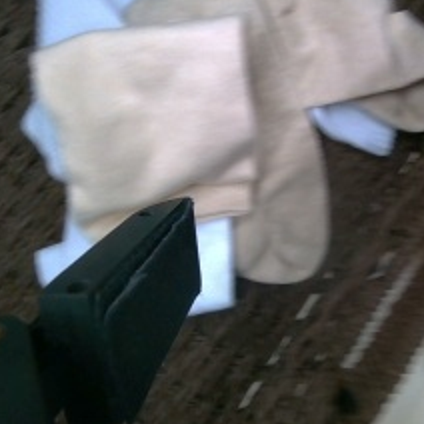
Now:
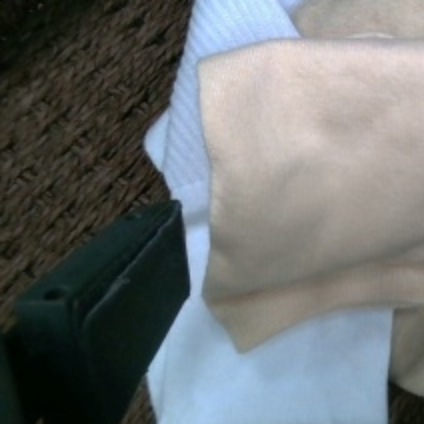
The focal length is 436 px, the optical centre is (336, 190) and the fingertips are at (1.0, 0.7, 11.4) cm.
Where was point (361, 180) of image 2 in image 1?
[168, 122]
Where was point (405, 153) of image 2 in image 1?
[192, 98]
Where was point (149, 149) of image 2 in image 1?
[28, 129]
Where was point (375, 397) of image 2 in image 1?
[220, 282]
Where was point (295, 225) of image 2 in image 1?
[127, 159]
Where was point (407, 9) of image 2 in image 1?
out of view
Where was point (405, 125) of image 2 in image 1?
[188, 79]
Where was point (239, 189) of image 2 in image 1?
[76, 137]
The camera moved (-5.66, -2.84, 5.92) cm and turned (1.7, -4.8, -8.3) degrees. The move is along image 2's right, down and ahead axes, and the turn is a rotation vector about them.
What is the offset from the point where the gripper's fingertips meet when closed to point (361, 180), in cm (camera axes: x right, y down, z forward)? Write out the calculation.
Match in image 1: (168, 122)
Lens distortion: small
With the camera's turn undone = (168, 122) rotated by (-1.7, 4.8, 8.3) degrees = (219, 117)
Parallax in x = 219 - 361 = -142 px
Pixels from centre = 219 - 336 = -117 px
Depth = (focal length × move right - pixels from centre × move ahead) / parallax = (436 × (-5.66) - (-117) × 5.92) / (-142) = (-2467.76 - (-692.64)) / (-142) = -1775.12 / (-142) = 12.5 cm
Right of the camera = (x - centre x) × depth / focal length = (361 - 336) × 12.5 / 436 = 0.7 cm
Down from the camera = (y - centre y) × depth / focal length = (180 - 190) × 12.5 / 436 = -0.3 cm
From the fingertips = (right, down, depth) - fingertips = (0.7, -0.3, 12.5) - (1.0, 0.7, 11.4) = (-0.3, -1.0, 1.1) cm
Between the fingers? maybe
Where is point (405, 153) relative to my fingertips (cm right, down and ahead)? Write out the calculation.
Match in image 1: (192, 98)
Lens distortion: small
With the camera's turn undone = (192, 98) rotated by (-1.7, 4.8, 8.3) degrees = (245, 97)
Parallax in x = 245 - 405 = -160 px
Pixels from centre = 245 - 336 = -91 px
Depth = (focal length × move right - pixels from centre × move ahead) / parallax = (436 × (-5.66) - (-91) × 5.92) / (-160) = (-2467.76 - (-538.72)) / (-160) = -1929.04 / (-160) = 12.1 cm
Right of the camera = (x - centre x) × depth / focal length = (405 - 336) × 12.1 / 436 = 1.9 cm
Down from the camera = (y - centre y) × depth / focal length = (153 - 190) × 12.1 / 436 = -1.0 cm
From the fingertips = (right, down, depth) - fingertips = (1.9, -1.0, 12.1) - (1.0, 0.7, 11.4) = (0.9, -1.7, 0.7) cm
Between the fingers? maybe
